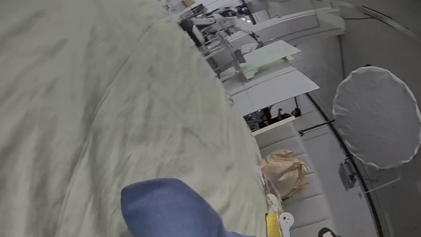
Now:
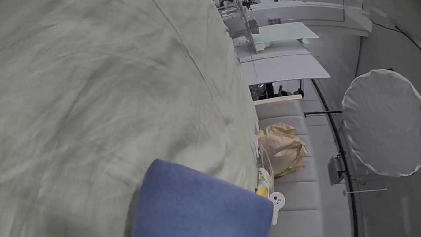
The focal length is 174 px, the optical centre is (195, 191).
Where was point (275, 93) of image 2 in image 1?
[273, 117]
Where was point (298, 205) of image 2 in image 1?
[308, 219]
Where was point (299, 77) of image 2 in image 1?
[293, 95]
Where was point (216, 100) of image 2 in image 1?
[217, 156]
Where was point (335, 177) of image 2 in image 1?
[348, 181]
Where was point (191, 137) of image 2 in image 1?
[204, 192]
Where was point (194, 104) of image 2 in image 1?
[202, 169]
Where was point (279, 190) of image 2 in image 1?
[287, 210]
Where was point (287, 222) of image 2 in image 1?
out of view
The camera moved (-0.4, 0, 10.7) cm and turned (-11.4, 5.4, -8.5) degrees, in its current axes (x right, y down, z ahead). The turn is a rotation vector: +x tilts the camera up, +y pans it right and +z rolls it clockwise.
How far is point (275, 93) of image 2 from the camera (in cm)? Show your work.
Same point in image 1: (273, 117)
Lens distortion: too large to triangulate
Depth by eye ≈ 358.6 cm
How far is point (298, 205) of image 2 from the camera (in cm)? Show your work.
Same point in image 1: (308, 219)
Lens distortion: too large to triangulate
Depth by eye ≈ 85.0 cm
